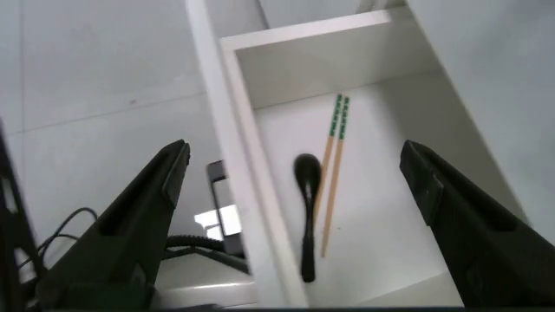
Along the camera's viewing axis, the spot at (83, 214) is 26.2 in out.
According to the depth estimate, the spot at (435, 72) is 16.3 in from the camera.
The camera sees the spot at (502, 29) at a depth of 8.1 in.
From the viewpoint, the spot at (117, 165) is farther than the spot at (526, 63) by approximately 20.3 in.
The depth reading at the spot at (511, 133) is 8.7 in.
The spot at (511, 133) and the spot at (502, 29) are 3.1 in apart.
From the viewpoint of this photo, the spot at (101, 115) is 28.6 in away.
